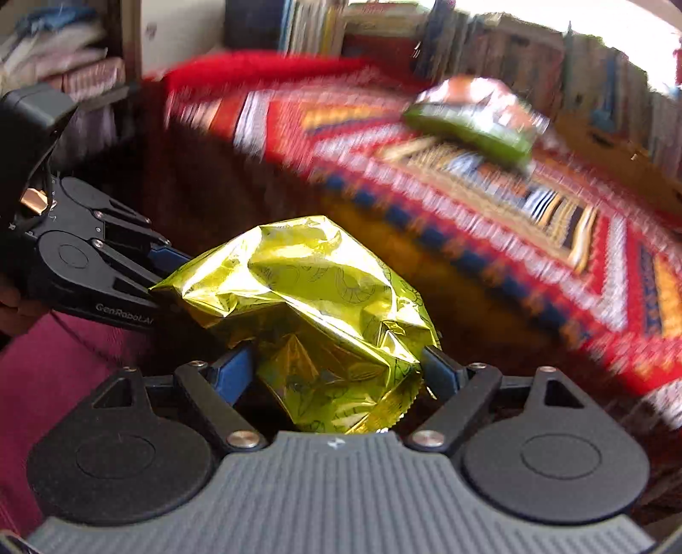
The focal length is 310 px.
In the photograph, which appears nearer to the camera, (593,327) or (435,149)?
(593,327)

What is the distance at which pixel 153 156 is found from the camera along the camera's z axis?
18.15 inches

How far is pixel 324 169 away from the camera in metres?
0.272

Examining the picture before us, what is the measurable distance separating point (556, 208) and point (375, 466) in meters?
0.353

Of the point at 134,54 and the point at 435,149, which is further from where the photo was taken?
the point at 134,54

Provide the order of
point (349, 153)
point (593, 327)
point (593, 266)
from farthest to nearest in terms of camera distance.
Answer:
point (349, 153), point (593, 266), point (593, 327)

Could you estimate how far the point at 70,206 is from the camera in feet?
0.518

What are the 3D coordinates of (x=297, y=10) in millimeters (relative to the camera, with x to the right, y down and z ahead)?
(-93, -637, 574)

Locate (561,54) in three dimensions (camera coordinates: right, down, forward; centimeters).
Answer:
(50.6, -49.2, 44.7)

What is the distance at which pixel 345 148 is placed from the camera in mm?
319

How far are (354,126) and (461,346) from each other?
1.012ft

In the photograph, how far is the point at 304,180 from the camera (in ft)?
0.882

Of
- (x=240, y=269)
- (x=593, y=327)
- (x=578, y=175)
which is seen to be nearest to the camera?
(x=240, y=269)

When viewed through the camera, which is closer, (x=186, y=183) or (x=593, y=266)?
(x=593, y=266)

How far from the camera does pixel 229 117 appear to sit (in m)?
0.381

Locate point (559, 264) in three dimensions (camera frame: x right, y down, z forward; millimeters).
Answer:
(177, -7, 206)

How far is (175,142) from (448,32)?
0.677 metres

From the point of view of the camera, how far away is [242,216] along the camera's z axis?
36.0 cm

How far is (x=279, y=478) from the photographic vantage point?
0.046 metres

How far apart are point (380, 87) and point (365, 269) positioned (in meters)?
0.685

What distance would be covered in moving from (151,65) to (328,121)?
1.761ft

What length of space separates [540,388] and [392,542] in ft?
0.199

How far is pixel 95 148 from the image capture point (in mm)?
456
